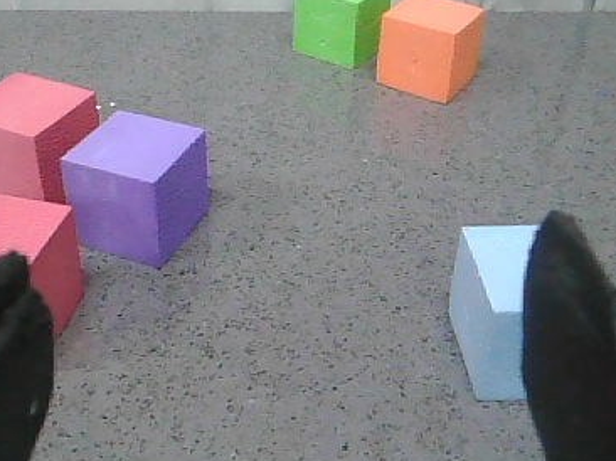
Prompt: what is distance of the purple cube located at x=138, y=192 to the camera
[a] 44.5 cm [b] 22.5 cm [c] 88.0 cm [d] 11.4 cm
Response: [a] 44.5 cm

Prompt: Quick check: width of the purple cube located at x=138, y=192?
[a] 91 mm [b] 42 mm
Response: [a] 91 mm

